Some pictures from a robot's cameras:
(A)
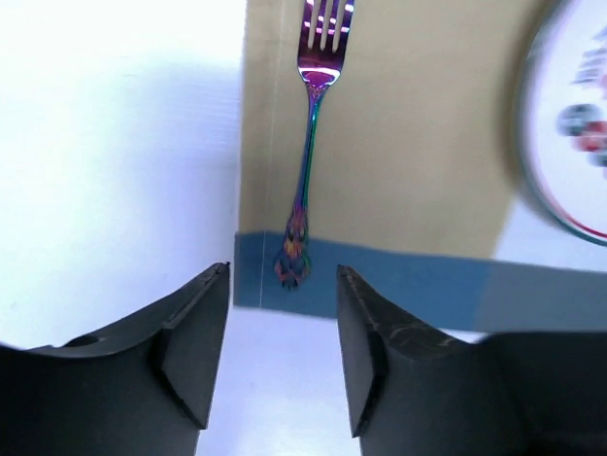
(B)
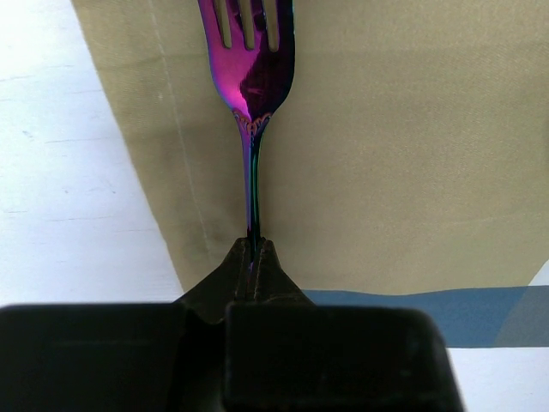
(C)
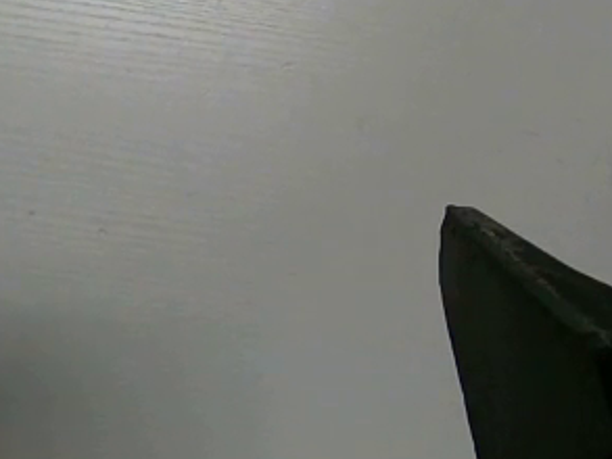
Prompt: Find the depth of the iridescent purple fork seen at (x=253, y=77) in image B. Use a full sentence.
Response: The iridescent purple fork seen at (x=253, y=77) in image B sits 10.2cm from the camera.

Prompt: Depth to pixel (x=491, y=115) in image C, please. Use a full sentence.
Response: The image puts pixel (x=491, y=115) in image C at a depth of 45.6cm.

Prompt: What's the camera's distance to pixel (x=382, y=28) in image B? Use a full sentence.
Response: From the look of it, pixel (x=382, y=28) in image B is 9.8cm from the camera.

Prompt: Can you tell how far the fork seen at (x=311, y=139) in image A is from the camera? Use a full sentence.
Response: Seen from the camera, the fork seen at (x=311, y=139) in image A lies at a depth of 24.3cm.

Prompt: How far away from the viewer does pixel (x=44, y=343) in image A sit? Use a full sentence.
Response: Pixel (x=44, y=343) in image A lies at roughly 31.1cm from the camera.

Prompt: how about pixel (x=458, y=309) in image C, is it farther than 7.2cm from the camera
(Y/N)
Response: Y

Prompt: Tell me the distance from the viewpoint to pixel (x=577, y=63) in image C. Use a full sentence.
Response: Measured from the camera, pixel (x=577, y=63) in image C is 47.0cm away.

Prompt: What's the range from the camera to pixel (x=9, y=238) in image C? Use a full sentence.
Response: The distance from the camera to pixel (x=9, y=238) in image C is 37.9cm.

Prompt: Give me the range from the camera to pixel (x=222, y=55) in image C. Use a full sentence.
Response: Looking through the camera, pixel (x=222, y=55) in image C is about 40.1cm away.

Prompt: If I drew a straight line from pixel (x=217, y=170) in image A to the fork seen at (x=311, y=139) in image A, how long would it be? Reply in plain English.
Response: Straight-line distance, pixel (x=217, y=170) in image A to the fork seen at (x=311, y=139) in image A: 6.5cm.

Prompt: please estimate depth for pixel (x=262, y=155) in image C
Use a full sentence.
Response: From where the picture was taken, pixel (x=262, y=155) in image C is about 41.5cm away.

